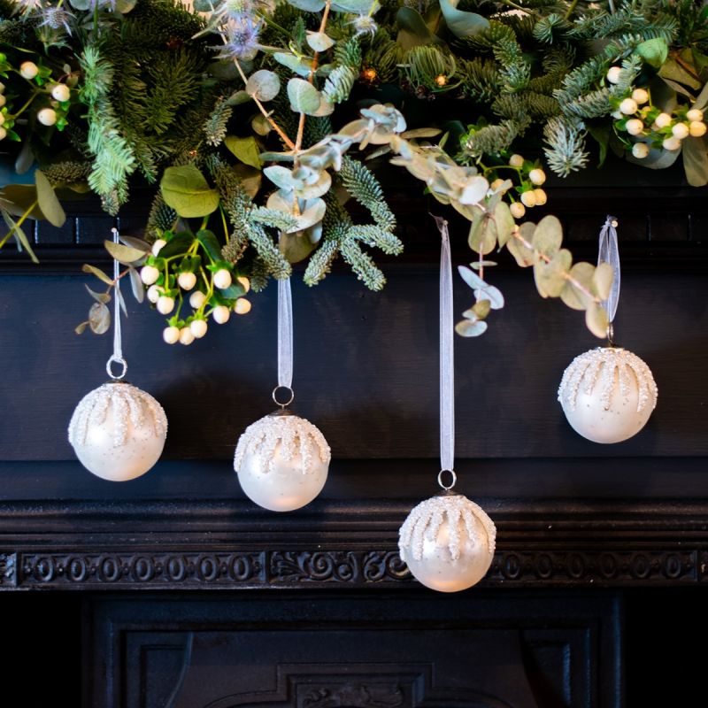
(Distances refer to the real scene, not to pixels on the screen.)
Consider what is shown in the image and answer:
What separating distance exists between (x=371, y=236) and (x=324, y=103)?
109 mm

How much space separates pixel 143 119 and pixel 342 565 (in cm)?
45

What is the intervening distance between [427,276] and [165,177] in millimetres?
266

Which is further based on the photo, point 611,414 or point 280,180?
point 611,414

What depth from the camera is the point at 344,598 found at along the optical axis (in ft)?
2.76

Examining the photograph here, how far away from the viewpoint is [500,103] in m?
0.61

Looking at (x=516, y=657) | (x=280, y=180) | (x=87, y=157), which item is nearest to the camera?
(x=280, y=180)

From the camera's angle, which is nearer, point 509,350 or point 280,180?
point 280,180

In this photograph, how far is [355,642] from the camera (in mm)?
857

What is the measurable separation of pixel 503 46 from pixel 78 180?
36 centimetres

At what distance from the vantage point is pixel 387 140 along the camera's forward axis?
505mm

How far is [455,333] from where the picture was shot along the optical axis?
73 cm

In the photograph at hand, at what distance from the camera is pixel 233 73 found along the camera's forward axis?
0.62m

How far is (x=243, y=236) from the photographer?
2.03ft

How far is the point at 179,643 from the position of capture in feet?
2.89

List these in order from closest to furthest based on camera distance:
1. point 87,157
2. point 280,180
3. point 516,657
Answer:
point 280,180
point 87,157
point 516,657

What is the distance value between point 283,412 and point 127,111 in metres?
0.28

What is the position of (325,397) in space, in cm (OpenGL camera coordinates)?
(-3, -4, -73)

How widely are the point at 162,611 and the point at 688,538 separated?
1.89ft

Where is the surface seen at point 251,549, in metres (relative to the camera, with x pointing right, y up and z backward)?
(-0.10, -0.19, -0.74)

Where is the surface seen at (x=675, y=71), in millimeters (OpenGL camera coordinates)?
(265, 233, -625)

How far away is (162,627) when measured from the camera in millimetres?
873
